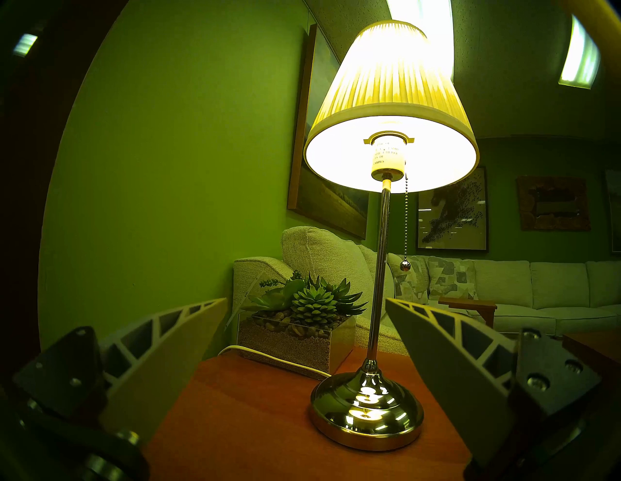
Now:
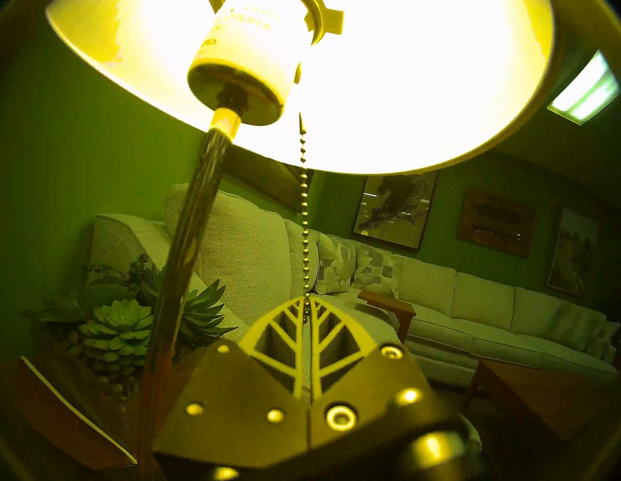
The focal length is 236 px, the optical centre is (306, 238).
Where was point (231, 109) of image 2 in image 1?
[387, 179]
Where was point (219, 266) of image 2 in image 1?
[329, 280]
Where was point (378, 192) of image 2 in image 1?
[432, 205]
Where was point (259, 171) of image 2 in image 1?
[327, 210]
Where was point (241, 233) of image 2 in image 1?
[337, 255]
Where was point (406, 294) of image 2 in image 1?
[485, 296]
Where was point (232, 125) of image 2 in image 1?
[389, 184]
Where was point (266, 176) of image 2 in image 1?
[333, 213]
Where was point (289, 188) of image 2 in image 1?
[352, 219]
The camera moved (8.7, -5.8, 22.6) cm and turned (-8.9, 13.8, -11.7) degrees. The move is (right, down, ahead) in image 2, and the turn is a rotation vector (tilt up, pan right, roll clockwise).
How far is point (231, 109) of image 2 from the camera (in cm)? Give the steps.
Same point in image 1: (387, 179)
Lens distortion: too large to triangulate
Depth ≈ 9.8 cm
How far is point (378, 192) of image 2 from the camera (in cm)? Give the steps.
Same point in image 1: (432, 205)
Lens distortion: small
Corrected for the turn = (432, 205) rotated by (8.9, -13.8, 11.7) degrees = (376, 191)
Parallax in x = 376 − 378 = -2 px, too small to triangulate
Depth ≈ 269.9 cm
